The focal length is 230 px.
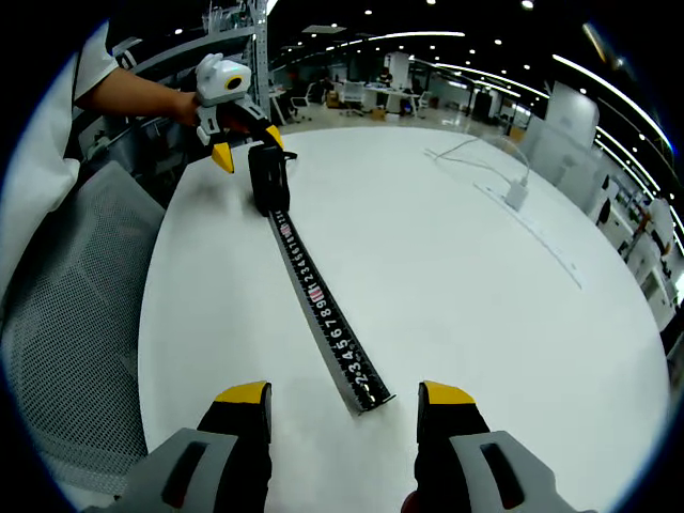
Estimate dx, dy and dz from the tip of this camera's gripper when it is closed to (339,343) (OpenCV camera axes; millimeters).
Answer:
(-8, -8, 37)

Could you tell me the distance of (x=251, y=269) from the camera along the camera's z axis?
0.21m

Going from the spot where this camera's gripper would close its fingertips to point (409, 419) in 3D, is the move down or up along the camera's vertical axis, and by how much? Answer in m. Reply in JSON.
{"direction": "down", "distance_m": 0.043}

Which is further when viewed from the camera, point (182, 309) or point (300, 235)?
point (300, 235)

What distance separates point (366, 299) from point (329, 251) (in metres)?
0.07

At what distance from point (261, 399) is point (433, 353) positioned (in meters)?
0.13

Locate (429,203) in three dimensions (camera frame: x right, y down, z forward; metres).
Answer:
(0.118, -0.094, 0.290)

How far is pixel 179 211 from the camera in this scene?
0.32 m

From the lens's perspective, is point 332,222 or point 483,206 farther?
point 483,206

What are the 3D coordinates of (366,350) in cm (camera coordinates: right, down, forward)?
(1.6, 6.0, 16.5)

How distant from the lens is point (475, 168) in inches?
15.78

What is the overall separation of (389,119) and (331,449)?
4.41m

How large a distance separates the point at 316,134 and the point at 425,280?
22.35 inches

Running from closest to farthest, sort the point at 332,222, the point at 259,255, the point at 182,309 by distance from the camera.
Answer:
the point at 182,309 → the point at 259,255 → the point at 332,222

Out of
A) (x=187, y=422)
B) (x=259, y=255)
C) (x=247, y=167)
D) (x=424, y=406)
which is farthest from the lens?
(x=247, y=167)

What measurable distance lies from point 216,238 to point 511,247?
379 mm

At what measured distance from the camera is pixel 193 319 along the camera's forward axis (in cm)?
17.3

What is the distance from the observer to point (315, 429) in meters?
0.13

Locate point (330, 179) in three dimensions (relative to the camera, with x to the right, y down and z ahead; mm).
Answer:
(-21, -144, 334)

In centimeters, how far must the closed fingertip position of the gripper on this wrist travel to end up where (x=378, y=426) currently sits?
4.9

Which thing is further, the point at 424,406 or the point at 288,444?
the point at 288,444

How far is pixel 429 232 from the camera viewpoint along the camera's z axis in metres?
0.25

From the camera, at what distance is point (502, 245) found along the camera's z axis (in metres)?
0.24

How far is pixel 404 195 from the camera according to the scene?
0.984 feet

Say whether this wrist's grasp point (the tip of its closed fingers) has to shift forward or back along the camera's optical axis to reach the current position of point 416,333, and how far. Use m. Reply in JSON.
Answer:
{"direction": "forward", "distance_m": 0.048}

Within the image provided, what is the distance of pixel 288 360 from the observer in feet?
0.52

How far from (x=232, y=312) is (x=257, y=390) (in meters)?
0.11
